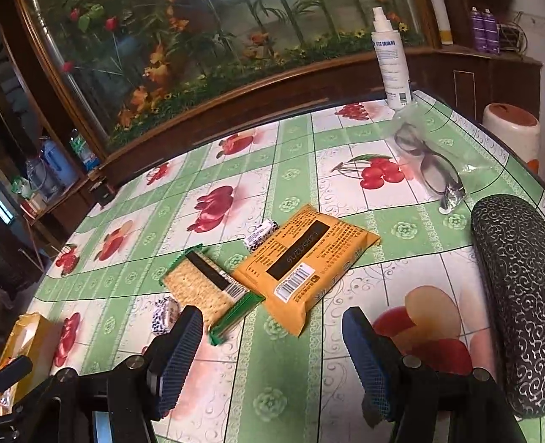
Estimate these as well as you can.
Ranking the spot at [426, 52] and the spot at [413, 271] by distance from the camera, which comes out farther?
spot at [426, 52]
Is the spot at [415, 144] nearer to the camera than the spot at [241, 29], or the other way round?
spot at [415, 144]
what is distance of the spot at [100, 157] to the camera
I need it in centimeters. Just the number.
124.4
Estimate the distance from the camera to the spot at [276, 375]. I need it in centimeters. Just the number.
14.7
